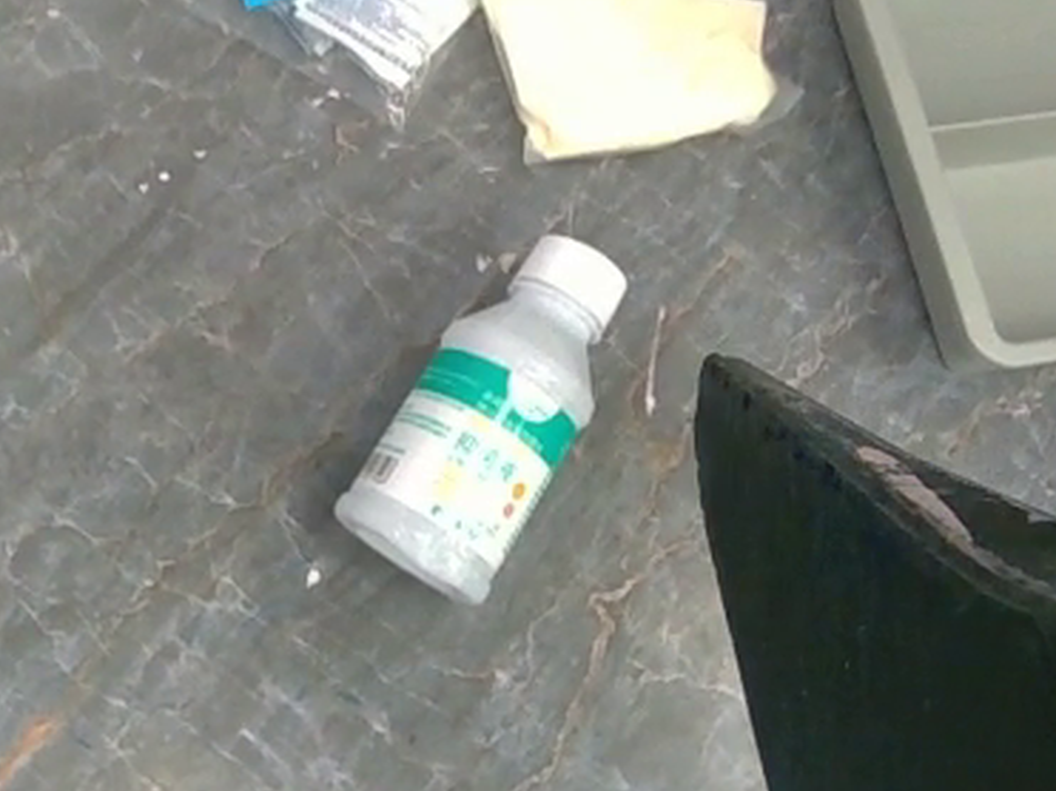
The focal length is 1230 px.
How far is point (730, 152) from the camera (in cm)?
39.2
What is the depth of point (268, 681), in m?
0.34
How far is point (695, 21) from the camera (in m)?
0.39
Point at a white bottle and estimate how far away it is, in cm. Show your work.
Position in the image: (493, 416)
Edge pixels: (402, 565), (597, 253)
Span in the image = sqrt((597 - 402)^2 + (565 - 253)^2) = 368 px
Actual span ≈ 10.1 cm
Distance from the camera = focal length * actual span / span in the image = 1230 * 10.1 / 368 = 33.8 cm
